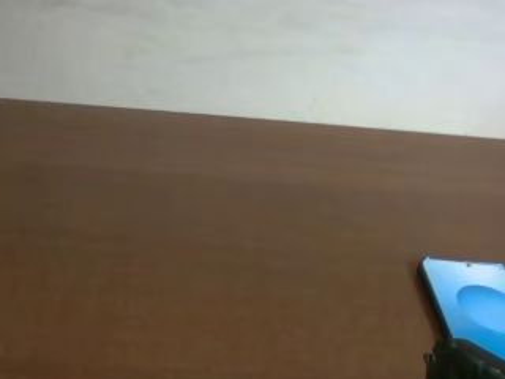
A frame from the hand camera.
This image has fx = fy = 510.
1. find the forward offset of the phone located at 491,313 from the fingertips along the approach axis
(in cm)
Approx. 20 cm
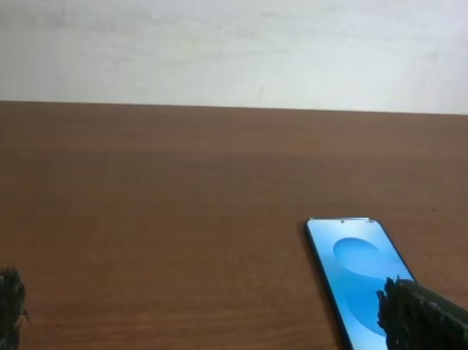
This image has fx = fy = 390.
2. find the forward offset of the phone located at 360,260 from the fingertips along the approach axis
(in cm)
Approx. 20 cm
